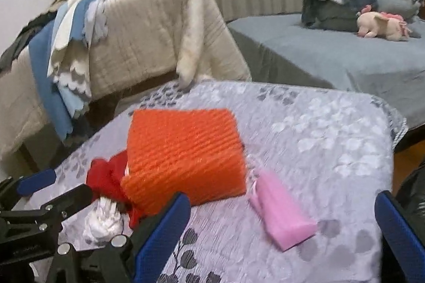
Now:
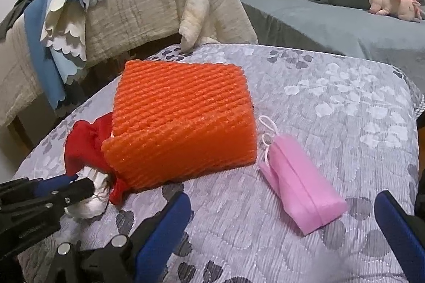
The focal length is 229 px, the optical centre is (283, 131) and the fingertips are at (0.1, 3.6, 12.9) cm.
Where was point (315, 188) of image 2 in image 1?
[291, 214]
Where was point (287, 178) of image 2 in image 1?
[270, 206]
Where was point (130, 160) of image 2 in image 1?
[144, 192]
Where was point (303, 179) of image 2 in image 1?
[282, 207]
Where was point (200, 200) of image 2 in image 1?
[202, 225]
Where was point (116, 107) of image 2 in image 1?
[130, 151]
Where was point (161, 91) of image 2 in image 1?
[166, 136]
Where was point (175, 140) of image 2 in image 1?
[179, 177]
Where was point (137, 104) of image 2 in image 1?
[147, 148]
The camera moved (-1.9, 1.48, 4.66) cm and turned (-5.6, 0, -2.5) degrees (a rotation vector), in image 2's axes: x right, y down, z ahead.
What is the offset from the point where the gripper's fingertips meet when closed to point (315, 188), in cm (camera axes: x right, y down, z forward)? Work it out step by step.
In image 1: (291, 214)
Lens distortion: small
Without the rotation = (291, 214) rotated by (5.6, 0, 2.5) degrees = (288, 190)
Shift in x = 288 - 315 = -27 px
Pixels from centre = 288 - 283 = 5 px
Depth = (focal length * move right - pixels from centre * move ahead) / shift = (229 * (-1.9) - 5 * 4.66) / (-27) = (-435.1 - 23.3) / (-27) = -458.4 / (-27) = 17.0 cm
Right of the camera ≈ 2.4 cm
Down from the camera ≈ 4.4 cm
Offset = (right, down, depth) - fingertips = (2.4, 4.4, 17.0) - (0.1, 3.6, 12.9) = (2.3, 0.8, 4.1) cm
Would the fingertips close on that exact spot? no
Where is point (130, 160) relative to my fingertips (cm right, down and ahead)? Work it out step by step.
In image 1: (144, 192)
Lens distortion: too large to triangulate
Depth by eye ≈ 16.0 cm
Right of the camera ≈ -12.8 cm
Down from the camera ≈ 2.4 cm
Offset = (right, down, depth) - fingertips = (-12.8, 2.4, 16.0) - (0.1, 3.6, 12.9) = (-12.9, -1.2, 3.1) cm
Would the fingertips close on that exact spot? no
